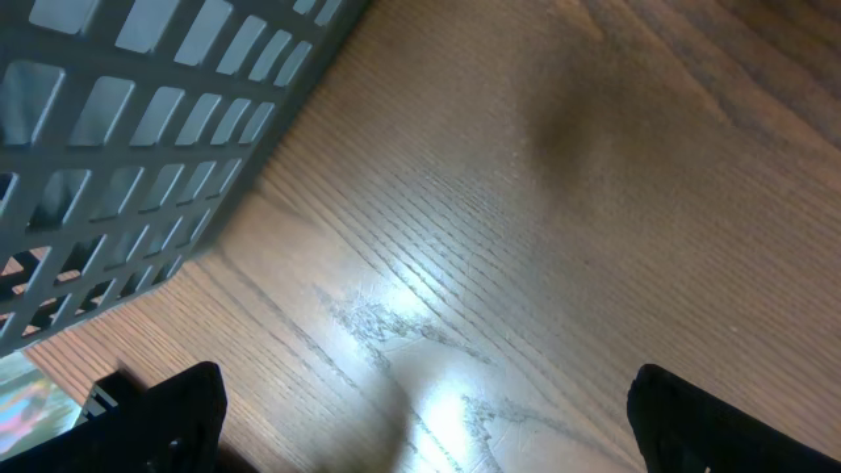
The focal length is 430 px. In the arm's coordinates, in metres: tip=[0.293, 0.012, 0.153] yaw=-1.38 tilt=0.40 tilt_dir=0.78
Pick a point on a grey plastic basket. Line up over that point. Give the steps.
Grey plastic basket: pixel (155, 87)
Where the gripper would land: (485, 259)
Error right in the image ≈ -0.103 m
Error up in the image ≈ 0.077 m
Image right, in the arm's axes = (cos(yaw), sin(yaw)) = (cos(-1.38), sin(-1.38)) = (0.190, -0.982)
Image up, in the arm's axes = (-sin(yaw), cos(yaw)) = (0.982, 0.190)
Move = error right · image right + error up · image up = -0.103 · (0.190, -0.982) + 0.077 · (0.982, 0.190) = (0.056, 0.116) m
New position = tip + move = (0.293, 0.012) + (0.056, 0.116) = (0.349, 0.128) m
Length of the move = √(0.056² + 0.116²) = 0.129 m
Already lined up (within 0.02 m)? 0.129 ≥ 0.02, so no
